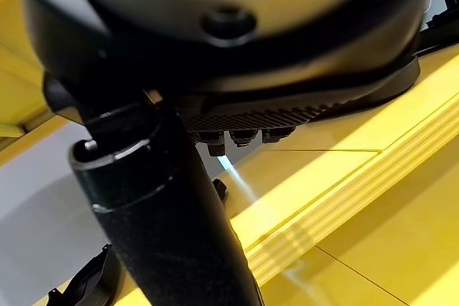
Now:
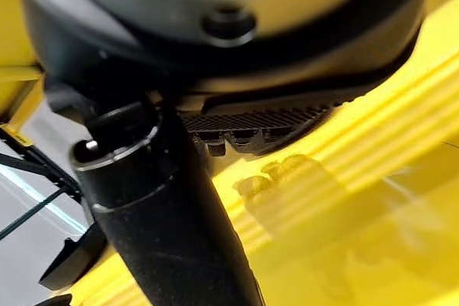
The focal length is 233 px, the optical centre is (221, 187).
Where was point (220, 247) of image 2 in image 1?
on the gripper
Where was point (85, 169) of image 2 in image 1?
on the gripper
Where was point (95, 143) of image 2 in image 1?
on the gripper
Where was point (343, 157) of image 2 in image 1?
hidden
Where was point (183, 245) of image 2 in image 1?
on the gripper
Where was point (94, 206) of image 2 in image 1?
on the gripper
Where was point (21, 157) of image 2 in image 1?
out of view
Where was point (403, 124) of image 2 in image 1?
hidden
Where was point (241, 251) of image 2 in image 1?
on the gripper
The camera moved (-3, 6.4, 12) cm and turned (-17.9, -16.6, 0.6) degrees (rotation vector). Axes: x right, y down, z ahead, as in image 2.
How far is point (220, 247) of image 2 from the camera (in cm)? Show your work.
In image 1: it moves with the camera, so can't triangulate
Depth ≈ 6.2 cm
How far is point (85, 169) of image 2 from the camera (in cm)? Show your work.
In image 1: it moves with the camera, so can't triangulate
Depth ≈ 5.2 cm
